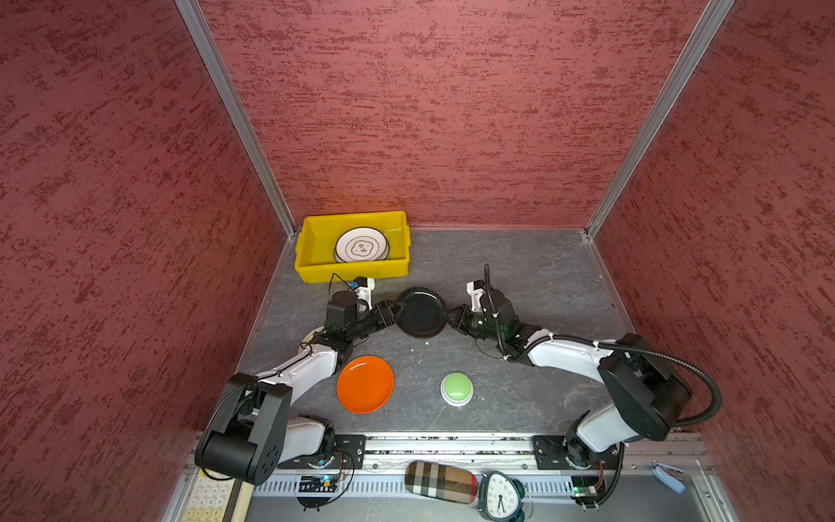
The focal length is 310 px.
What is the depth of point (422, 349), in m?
0.930
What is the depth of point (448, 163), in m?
1.054
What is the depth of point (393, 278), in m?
1.102
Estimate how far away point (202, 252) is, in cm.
78.4
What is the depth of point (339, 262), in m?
1.088
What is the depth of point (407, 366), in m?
0.896
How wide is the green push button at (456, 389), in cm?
9.1
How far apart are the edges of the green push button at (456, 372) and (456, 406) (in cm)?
8.7
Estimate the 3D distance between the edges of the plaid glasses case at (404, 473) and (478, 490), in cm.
16.4
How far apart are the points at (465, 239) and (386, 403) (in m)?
0.654
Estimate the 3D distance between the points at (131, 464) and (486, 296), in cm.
76.9
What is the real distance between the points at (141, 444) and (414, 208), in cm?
95.7
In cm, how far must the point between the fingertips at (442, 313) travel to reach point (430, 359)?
14.6
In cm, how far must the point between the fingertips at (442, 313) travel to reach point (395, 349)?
18.4
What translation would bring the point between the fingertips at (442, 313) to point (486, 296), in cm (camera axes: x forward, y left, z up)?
-15.5, -9.3, 6.6
